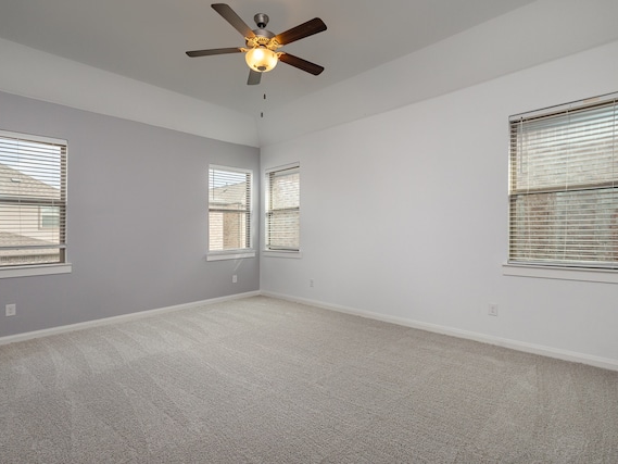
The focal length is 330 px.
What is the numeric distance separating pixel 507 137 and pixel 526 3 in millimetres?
1117

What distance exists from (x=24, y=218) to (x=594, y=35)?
19.0ft

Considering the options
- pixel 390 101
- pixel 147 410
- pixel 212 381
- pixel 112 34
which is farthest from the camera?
pixel 390 101

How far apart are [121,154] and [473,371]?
4659 mm

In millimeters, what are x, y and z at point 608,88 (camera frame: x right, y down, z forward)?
(2519, -1205, 2791)

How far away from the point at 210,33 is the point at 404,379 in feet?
12.0

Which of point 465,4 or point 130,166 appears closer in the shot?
point 465,4

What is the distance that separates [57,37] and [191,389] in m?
3.63

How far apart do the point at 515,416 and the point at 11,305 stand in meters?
4.73

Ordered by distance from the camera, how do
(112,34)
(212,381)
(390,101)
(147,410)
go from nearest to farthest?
(147,410) → (212,381) → (112,34) → (390,101)

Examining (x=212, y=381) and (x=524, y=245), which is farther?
(x=524, y=245)

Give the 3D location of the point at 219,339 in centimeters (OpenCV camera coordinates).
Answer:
(-98, 118, 360)

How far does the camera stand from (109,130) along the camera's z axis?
13.6ft

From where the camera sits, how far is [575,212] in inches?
119

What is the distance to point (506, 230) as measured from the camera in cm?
333

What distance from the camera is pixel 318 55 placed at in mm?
3646

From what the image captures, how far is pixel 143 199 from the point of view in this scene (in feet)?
14.7

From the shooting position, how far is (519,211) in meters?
3.31

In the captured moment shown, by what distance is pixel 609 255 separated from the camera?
2854 millimetres

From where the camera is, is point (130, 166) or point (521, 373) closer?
point (521, 373)

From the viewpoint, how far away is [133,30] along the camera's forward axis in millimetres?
3188

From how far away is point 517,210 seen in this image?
10.9 feet

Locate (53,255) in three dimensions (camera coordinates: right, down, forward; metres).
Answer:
(-2.99, 0.28, 3.81)
